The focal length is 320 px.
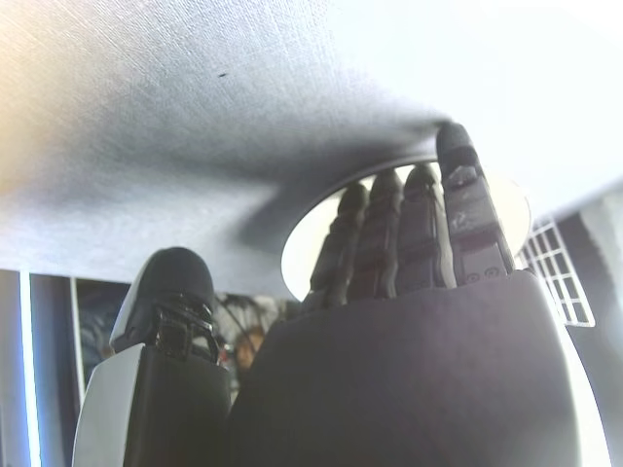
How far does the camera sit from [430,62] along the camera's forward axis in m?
0.123

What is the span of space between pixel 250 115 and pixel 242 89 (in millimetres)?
14

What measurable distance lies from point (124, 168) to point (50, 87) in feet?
0.172

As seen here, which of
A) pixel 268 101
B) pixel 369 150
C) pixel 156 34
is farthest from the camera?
pixel 369 150

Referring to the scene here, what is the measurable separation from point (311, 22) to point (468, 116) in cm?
10.1

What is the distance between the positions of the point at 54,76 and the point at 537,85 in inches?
7.57

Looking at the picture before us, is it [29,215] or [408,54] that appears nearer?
[408,54]

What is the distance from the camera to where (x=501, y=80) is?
0.142 metres

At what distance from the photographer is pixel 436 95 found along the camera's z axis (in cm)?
14.3

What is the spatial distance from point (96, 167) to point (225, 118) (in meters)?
0.066

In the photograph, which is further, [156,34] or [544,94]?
[544,94]

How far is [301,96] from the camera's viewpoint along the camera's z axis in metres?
0.127

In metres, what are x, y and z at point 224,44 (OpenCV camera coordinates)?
(-0.033, -0.063, 0.098)

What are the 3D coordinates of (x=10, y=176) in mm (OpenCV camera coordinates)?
(-139, -31, 134)

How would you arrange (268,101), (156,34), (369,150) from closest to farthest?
(156,34) → (268,101) → (369,150)

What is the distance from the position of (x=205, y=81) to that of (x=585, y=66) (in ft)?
0.543

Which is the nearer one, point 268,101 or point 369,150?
point 268,101

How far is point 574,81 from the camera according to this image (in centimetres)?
15.3

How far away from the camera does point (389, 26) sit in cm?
10.4

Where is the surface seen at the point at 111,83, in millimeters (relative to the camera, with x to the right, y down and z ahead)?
(-72, -54, 102)

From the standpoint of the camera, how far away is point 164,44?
0.093 m

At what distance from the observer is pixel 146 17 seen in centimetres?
8.5

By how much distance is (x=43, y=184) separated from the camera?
0.145m
